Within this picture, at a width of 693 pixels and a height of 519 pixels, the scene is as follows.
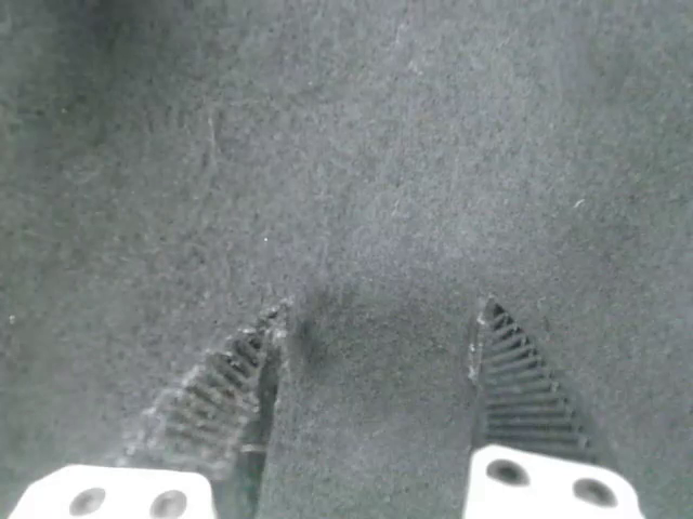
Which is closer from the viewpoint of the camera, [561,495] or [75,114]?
[561,495]

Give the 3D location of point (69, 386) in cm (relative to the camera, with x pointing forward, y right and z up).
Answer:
(13.2, -7.2, -3.6)

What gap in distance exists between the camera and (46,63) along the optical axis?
120 mm

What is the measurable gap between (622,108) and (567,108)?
0.01m

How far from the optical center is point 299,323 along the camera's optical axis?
0.13 metres

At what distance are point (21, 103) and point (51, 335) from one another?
0.195 ft

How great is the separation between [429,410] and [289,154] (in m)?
0.08

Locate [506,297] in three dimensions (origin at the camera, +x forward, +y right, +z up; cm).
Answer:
(13.6, 4.6, -1.3)

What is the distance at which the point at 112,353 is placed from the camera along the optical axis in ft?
0.43

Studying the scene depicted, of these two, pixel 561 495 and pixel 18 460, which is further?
pixel 18 460

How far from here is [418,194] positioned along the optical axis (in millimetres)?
130

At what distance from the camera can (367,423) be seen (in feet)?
0.46

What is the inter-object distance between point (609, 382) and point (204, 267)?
0.387 ft

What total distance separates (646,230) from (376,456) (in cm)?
9.8

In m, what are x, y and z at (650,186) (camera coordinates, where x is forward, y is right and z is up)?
(0.133, 0.084, 0.018)

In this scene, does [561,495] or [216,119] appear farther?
[216,119]

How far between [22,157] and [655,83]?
0.16m

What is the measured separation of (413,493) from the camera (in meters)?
0.14

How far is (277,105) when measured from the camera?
12.5 cm

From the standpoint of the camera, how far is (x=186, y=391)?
0.09 meters

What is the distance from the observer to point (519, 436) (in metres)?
0.09
